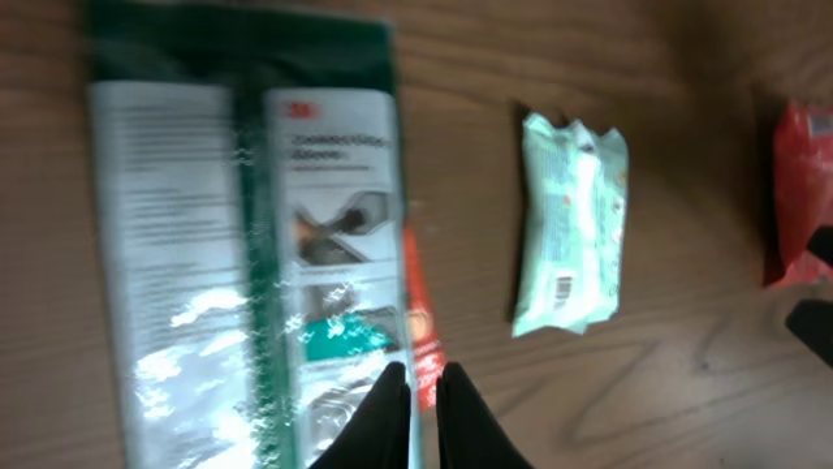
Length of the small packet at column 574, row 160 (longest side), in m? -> About 0.134 metres.
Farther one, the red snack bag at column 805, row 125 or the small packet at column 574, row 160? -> The red snack bag.
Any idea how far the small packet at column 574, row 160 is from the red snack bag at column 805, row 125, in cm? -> About 24.8 centimetres.
